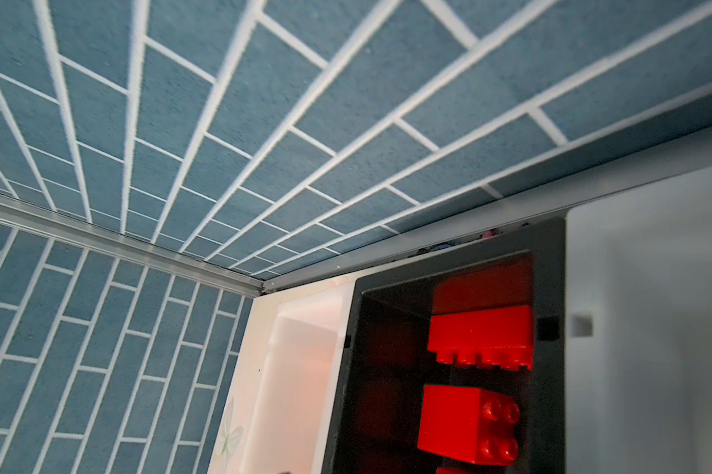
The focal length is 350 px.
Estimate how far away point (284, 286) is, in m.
0.58
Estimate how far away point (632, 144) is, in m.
0.19
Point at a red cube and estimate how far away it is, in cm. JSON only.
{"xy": [467, 417], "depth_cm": 17.3}
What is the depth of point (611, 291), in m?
0.10
